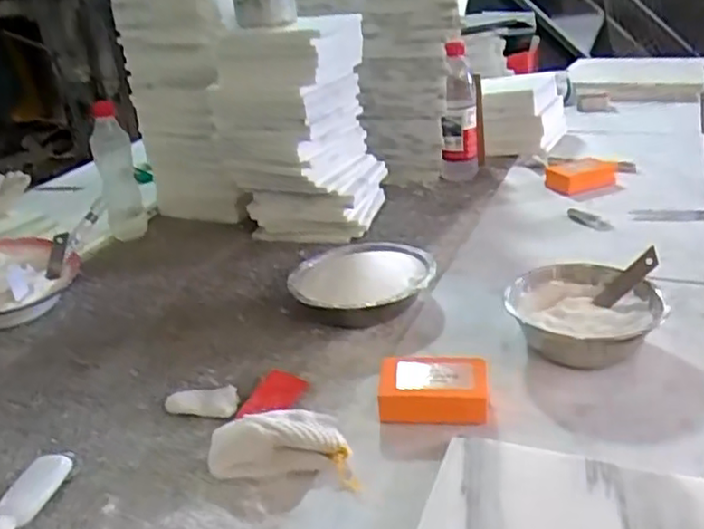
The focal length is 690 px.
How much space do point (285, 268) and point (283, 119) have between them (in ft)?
0.656

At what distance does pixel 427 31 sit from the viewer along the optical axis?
1100 millimetres

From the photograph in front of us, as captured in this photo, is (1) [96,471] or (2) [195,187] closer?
(1) [96,471]

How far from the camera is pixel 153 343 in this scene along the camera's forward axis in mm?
775

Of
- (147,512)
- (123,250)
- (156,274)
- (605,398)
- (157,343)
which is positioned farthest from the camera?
(123,250)

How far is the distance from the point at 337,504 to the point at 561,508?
161mm

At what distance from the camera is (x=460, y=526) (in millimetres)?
472

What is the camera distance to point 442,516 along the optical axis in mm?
479

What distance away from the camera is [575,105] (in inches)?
56.47

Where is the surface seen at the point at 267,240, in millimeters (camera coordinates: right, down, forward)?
(-125, -35, 1013)

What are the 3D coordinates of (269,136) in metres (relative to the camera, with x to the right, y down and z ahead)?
(-0.113, -0.175, 0.936)

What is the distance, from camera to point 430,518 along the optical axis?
0.477m

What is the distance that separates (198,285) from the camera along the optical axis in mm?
895

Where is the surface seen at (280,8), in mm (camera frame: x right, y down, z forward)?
(-100, -356, 956)

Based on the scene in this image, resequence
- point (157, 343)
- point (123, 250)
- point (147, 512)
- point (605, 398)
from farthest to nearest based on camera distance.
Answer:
point (123, 250)
point (157, 343)
point (605, 398)
point (147, 512)

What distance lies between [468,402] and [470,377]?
0.028 m

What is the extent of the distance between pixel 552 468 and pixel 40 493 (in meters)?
0.402

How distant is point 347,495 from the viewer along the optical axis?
51.5 cm

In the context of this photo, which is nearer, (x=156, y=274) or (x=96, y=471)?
(x=96, y=471)

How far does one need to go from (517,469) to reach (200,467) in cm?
26.0

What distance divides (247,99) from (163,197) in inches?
11.08

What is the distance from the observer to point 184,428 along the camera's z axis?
2.070 feet

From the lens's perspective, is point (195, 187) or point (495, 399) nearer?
point (495, 399)
